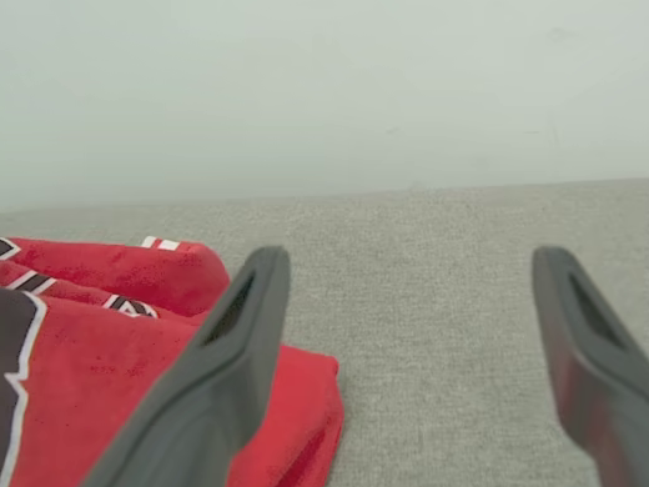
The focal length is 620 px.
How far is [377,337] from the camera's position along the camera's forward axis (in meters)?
0.32

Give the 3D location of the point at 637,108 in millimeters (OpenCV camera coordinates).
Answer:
(309, -135, 566)

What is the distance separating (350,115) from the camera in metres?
0.61

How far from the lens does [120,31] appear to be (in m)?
0.59

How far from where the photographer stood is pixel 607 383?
0.07 meters

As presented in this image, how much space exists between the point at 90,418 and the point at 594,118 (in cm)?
54.7

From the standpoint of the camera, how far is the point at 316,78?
1.947 feet

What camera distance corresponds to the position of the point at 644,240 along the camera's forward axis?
0.36m

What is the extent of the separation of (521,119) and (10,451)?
535 millimetres

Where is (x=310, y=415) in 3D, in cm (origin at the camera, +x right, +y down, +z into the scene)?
(-0.5, 6.8, 24.4)

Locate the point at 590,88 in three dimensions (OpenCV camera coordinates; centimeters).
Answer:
(25.9, -15.2, 56.2)

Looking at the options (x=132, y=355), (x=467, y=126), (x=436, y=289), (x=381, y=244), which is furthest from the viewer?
(x=467, y=126)

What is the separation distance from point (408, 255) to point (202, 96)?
0.33 m

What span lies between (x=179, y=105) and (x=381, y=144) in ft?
0.68

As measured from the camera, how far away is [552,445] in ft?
0.83

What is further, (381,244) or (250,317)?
(381,244)

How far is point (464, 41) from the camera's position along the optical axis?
1.824 feet

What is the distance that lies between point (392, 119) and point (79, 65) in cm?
30.9

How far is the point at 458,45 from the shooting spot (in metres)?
0.56

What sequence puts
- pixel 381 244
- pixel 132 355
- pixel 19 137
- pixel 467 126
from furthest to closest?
pixel 19 137, pixel 467 126, pixel 381 244, pixel 132 355

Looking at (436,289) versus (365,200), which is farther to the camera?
(365,200)

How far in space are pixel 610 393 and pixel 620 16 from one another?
0.56 metres

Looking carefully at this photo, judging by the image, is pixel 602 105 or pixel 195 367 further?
pixel 602 105
